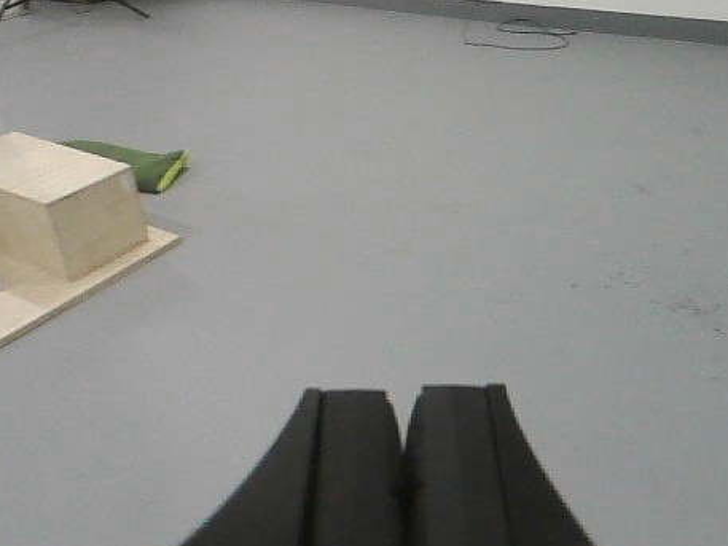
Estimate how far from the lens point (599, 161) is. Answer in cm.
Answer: I'd say 223.1 centimeters.
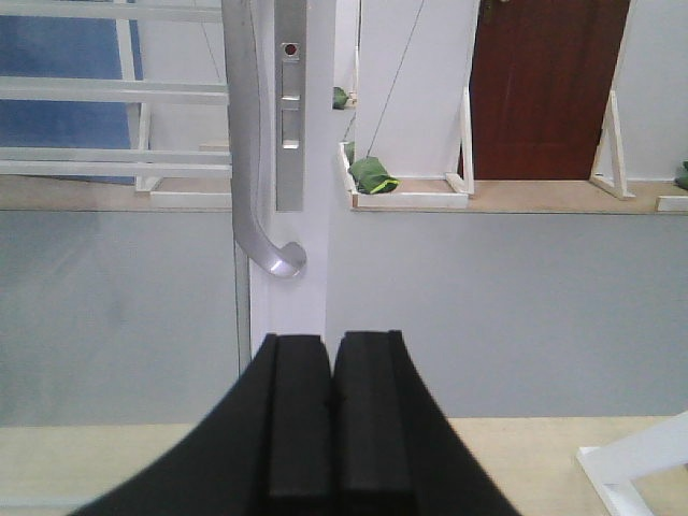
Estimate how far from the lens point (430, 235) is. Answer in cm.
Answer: I'd say 252.6 centimeters.
